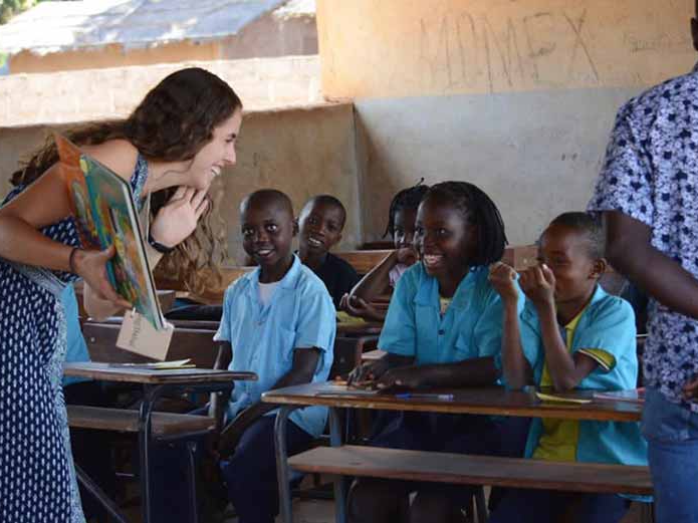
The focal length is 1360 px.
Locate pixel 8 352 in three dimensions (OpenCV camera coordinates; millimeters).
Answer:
(-675, 181, 2703)

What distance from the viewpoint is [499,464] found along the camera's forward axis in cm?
371

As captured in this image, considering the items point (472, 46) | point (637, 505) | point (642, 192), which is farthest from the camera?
point (472, 46)

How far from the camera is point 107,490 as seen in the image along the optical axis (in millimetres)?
5267

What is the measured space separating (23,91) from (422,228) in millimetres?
8390

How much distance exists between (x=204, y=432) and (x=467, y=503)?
1067 mm

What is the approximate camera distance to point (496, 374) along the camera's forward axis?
3.94 metres

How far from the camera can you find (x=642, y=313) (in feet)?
16.6

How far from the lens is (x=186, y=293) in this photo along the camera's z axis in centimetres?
711

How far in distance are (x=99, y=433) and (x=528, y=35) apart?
424 cm

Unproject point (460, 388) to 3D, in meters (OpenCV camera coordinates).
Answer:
(0.32, 0.36, 3.86)

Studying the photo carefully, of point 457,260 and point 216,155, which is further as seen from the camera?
point 457,260

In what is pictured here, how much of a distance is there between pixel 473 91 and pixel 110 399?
150 inches

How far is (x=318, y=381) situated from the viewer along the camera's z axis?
4.41 meters

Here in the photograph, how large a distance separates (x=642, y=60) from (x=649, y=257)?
591 centimetres

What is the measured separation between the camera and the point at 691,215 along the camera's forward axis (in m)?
2.28

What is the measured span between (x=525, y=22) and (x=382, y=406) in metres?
5.11

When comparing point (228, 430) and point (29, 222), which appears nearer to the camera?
point (29, 222)

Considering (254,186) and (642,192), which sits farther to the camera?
(254,186)

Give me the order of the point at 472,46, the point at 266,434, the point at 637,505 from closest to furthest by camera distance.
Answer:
the point at 266,434 → the point at 637,505 → the point at 472,46

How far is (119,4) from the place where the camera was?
57.9ft

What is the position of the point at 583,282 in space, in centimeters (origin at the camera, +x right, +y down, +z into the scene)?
(67, 6, 389)

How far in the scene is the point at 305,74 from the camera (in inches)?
454
